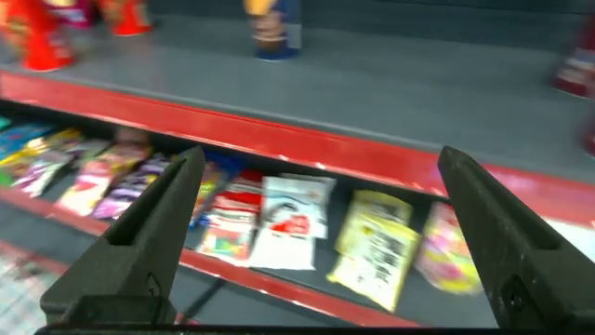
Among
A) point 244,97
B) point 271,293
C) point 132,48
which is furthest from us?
point 271,293

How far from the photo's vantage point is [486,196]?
9.9 cm

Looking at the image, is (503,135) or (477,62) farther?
(477,62)

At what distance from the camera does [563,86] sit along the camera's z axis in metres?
0.385

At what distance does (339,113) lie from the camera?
1.156ft

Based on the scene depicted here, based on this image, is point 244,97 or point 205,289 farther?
point 205,289

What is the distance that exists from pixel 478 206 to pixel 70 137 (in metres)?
1.231

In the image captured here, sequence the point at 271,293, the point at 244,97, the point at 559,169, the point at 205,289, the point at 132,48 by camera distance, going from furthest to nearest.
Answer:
the point at 205,289 > the point at 271,293 > the point at 132,48 > the point at 244,97 > the point at 559,169

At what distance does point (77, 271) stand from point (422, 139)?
306 millimetres

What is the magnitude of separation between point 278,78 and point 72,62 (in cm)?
32.7

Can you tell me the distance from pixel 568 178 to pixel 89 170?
3.320 ft

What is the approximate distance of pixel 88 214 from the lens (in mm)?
788

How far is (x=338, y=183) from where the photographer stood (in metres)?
0.827

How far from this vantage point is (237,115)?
359 millimetres

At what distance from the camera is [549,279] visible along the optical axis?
0.229ft

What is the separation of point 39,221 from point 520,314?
1.659m

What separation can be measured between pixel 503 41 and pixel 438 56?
11.4cm

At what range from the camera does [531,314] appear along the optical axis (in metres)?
0.075

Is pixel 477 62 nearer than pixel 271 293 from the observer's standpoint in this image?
Yes

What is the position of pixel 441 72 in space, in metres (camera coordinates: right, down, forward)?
(0.202, -0.138, 0.434)

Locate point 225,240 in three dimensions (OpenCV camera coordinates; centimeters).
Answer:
(-16.5, 16.1, 69.9)

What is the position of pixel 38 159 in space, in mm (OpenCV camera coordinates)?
(-771, -31, 909)

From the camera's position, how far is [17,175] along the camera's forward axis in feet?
2.898
